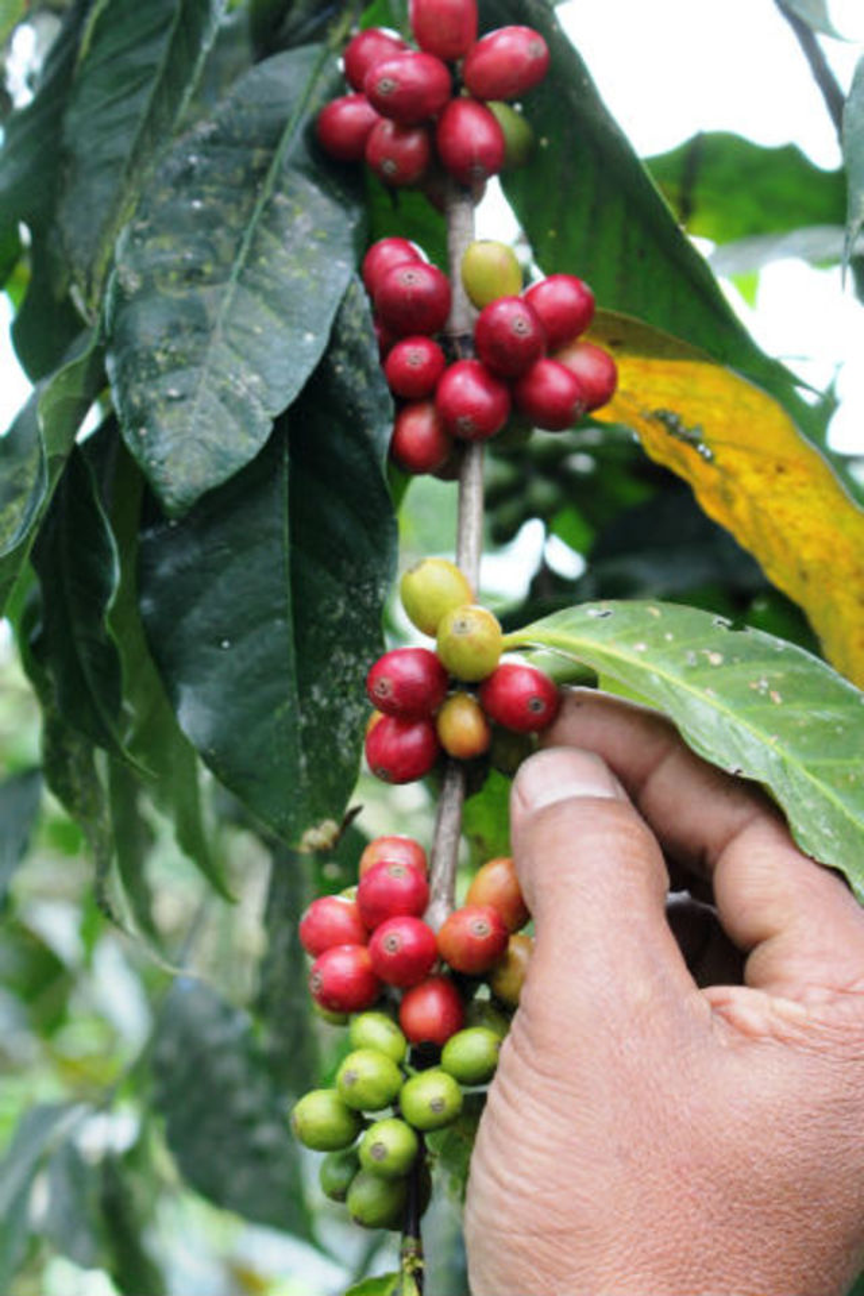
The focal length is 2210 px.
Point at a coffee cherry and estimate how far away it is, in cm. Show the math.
Pixel: (408, 87)
Endpoints: (365, 91), (451, 84)
Span in pixels = √((451 - 365)² + (91 - 84)²) = 86 px
Actual span ≈ 1.6 cm
Depth = focal length · actual span / span in pixels = 2210 · 1.6 / 86 = 41.1 cm
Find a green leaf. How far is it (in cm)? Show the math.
Pixel: (282, 594)
Endpoints: (246, 805), (355, 286)
Span in pixels = √((355 - 246)² + (805 - 286)²) = 530 px
Actual span ≈ 9.5 cm
Depth = focal length · actual span / span in pixels = 2210 · 9.5 / 530 = 39.6 cm
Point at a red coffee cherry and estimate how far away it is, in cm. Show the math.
Pixel: (506, 64)
Endpoints: (465, 83), (546, 43)
Span in pixels = √((546 - 465)² + (83 - 43)²) = 90 px
Actual span ≈ 1.7 cm
Depth = focal length · actual span / span in pixels = 2210 · 1.7 / 90 = 41.7 cm
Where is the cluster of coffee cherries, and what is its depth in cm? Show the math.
Pixel: (405, 1019)
Endpoints: (359, 1222), (421, 847)
Span in pixels = √((421 - 359)² + (1222 - 847)²) = 380 px
Actual span ≈ 6.1 cm
Depth = focal length · actual span / span in pixels = 2210 · 6.1 / 380 = 35.5 cm
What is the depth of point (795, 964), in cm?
34.8
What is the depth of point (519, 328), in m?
0.389
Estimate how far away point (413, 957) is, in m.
0.351
